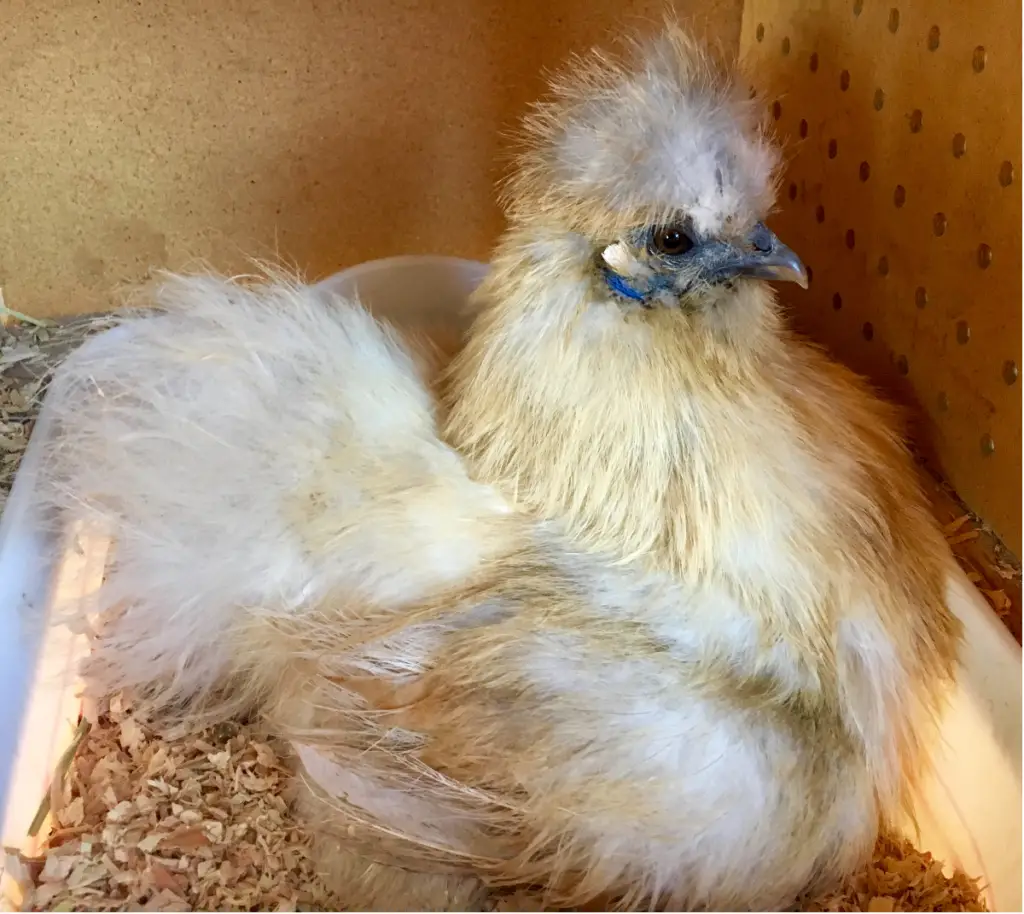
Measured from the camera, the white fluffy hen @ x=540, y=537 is 51 cm away.
